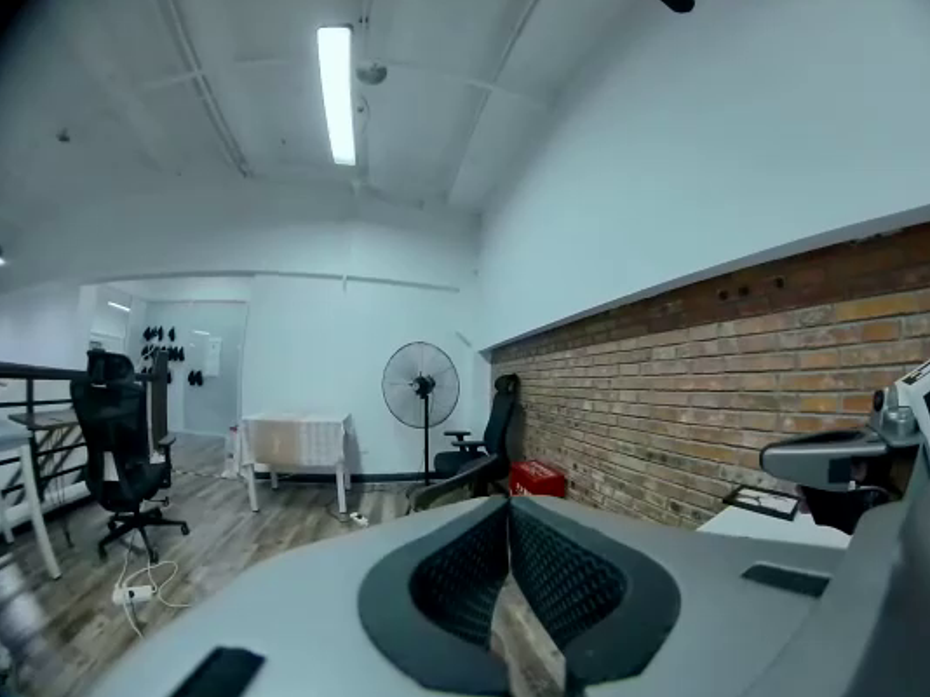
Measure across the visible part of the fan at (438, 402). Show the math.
Actual size ≈ 57.6 cm
Edge pixels: (402, 421), (458, 393)
Size in pixels = √((458 - 402)² + (421 - 393)²) = 63 px
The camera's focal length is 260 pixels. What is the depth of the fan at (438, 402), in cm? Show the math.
Distance from the camera = focal length · actual size / size in pixels = 260 · 57.6 / 63 = 237.7 cm
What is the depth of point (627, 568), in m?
0.05
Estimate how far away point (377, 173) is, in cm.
223.2
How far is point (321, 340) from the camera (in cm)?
228.0
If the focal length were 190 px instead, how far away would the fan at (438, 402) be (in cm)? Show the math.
Distance from the camera = focal length · actual size / size in pixels = 190 · 57.6 / 63 = 173.7 cm
